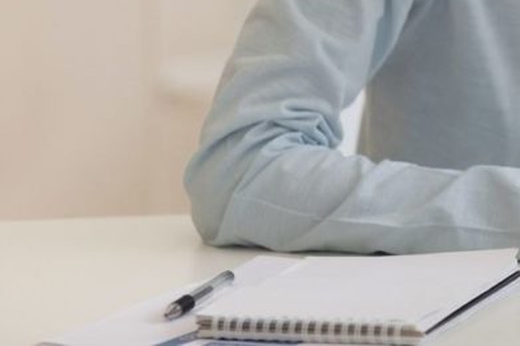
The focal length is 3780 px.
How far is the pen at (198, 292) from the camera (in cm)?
276.4
